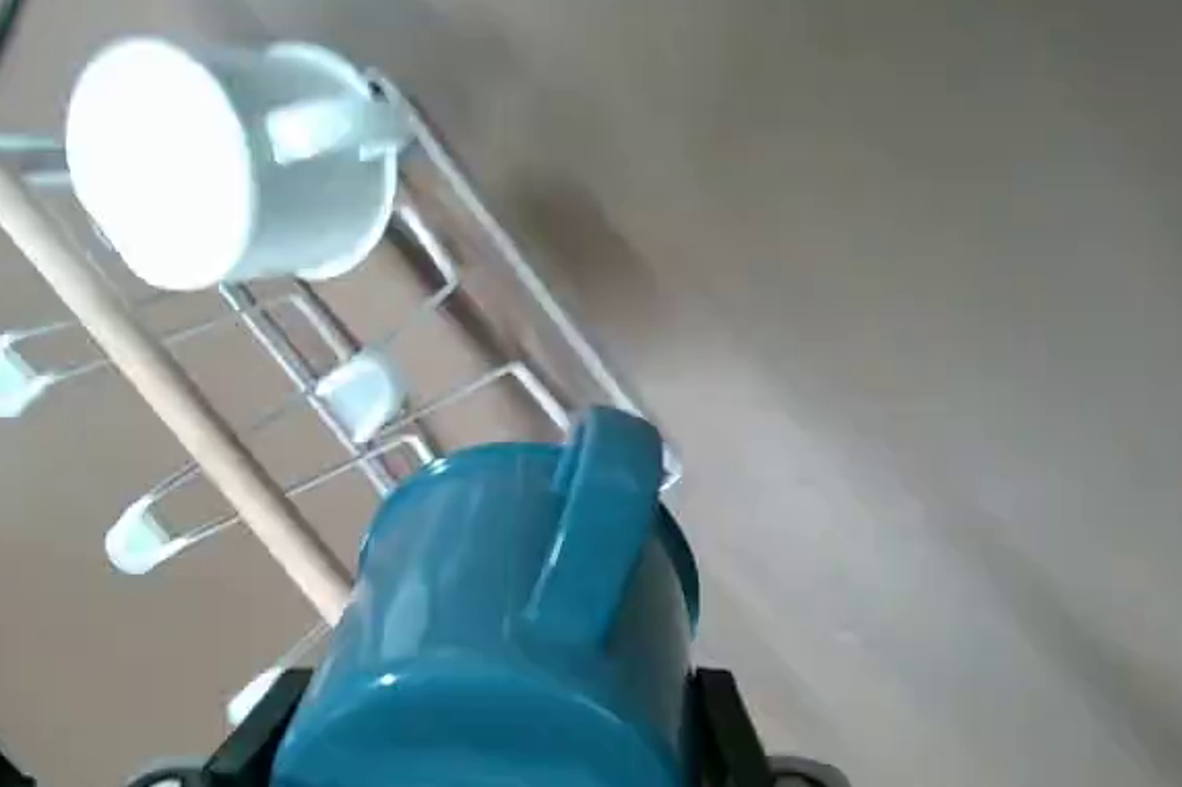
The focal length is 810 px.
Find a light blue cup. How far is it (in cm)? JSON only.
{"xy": [482, 761], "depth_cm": 11.0}
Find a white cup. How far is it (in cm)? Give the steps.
Pixel: (226, 166)
Endpoints: (69, 160), (398, 173)
Apparent span = √((398 − 69)² + (173 − 160)²) = 329 px
True span ≈ 9.4 cm
Distance from the camera = focal length × true span / apparent span = 810 × 9.4 / 329 = 23.1 cm
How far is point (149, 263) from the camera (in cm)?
22.8
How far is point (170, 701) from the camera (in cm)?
50.0
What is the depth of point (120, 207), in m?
0.225
